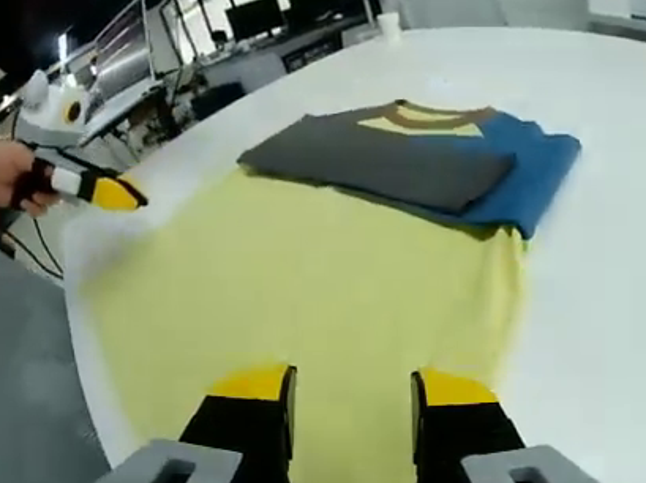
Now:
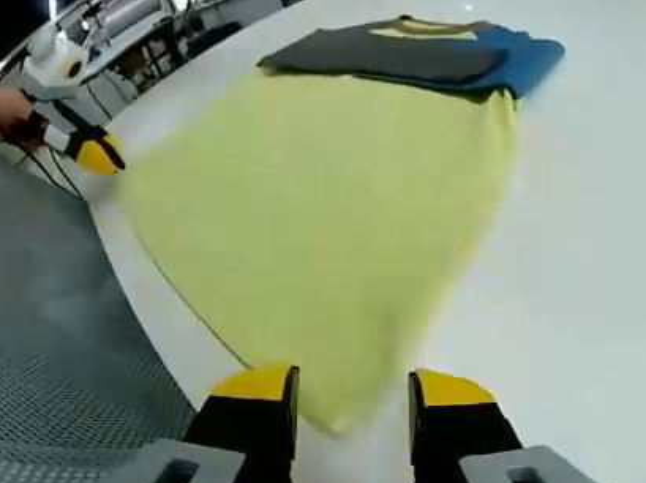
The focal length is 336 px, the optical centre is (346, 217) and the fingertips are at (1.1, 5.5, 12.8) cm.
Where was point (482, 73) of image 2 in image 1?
[485, 194]
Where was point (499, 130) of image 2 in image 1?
[504, 290]
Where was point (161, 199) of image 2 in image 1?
[137, 325]
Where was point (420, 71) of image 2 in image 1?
[413, 192]
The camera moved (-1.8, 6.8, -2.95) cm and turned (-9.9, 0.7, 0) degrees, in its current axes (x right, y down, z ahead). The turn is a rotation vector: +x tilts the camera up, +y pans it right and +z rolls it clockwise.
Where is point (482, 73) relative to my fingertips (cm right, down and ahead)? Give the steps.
Match in image 1: (485, 194)
Lens distortion: too large to triangulate
Estimated depth: about 25.2 cm
Right of the camera: about 11.7 cm
Down from the camera: about -12.4 cm
From the fingertips = (right, down, depth) - fingertips = (11.7, -12.4, 25.2) - (1.1, 5.5, 12.8) = (10.6, -17.9, 12.4) cm
If I closed now, would that point be between the fingertips? no
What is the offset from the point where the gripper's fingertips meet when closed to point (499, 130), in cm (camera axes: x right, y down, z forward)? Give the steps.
Match in image 1: (504, 290)
Lens distortion: too large to triangulate
Estimated depth: about 20.1 cm
Right of the camera: about 10.2 cm
Down from the camera: about -5.8 cm
From the fingertips = (right, down, depth) - fingertips = (10.2, -5.8, 20.1) - (1.1, 5.5, 12.8) = (9.1, -11.3, 7.3) cm
If I closed now, would that point be between the fingertips? no
